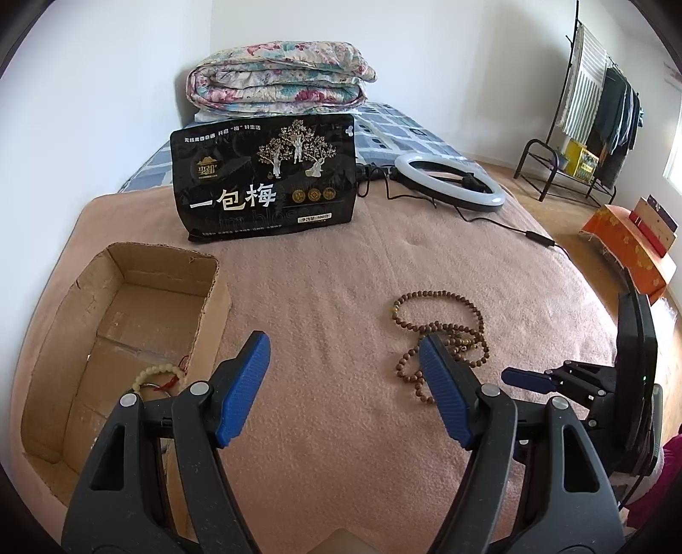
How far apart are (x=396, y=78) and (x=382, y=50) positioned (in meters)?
0.205

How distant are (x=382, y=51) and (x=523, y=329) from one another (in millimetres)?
1564

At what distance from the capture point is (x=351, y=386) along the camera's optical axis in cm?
20.9

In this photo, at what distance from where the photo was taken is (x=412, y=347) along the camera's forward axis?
0.240 meters

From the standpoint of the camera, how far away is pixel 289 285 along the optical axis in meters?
0.283

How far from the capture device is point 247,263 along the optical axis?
299 mm

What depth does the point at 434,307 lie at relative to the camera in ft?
0.914

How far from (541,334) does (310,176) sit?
363mm

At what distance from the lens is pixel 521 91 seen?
4.212 ft

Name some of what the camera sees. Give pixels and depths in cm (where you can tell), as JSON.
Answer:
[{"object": "clothes rack", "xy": [597, 111]}, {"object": "folded floral quilt", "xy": [281, 81], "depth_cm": 79.8}, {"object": "coiled brown wooden bead necklace", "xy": [439, 328]}, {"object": "black snack bag", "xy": [264, 179], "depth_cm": 30.6}, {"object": "pale bead bracelet", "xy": [159, 375]}, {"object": "ring light", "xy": [448, 183]}]

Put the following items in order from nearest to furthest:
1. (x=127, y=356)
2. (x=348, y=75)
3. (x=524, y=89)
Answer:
1. (x=127, y=356)
2. (x=348, y=75)
3. (x=524, y=89)

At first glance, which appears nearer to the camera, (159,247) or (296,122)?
(159,247)

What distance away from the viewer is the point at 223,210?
301mm

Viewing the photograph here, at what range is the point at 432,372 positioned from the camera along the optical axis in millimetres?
95

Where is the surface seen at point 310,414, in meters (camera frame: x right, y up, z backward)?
(-0.025, -0.117, -0.188)

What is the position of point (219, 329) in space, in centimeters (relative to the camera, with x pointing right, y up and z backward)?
(-11.2, -5.5, -21.7)

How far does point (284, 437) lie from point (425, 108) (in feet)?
5.873
